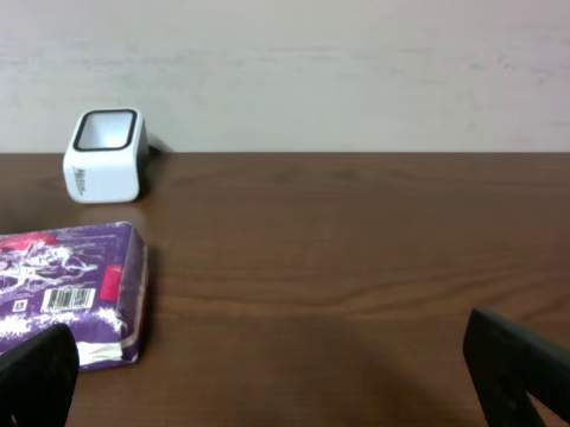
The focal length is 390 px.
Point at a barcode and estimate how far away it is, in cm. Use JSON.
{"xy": [68, 298], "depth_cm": 25.7}
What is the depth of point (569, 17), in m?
0.50
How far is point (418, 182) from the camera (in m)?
0.51
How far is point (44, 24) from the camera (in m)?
0.53
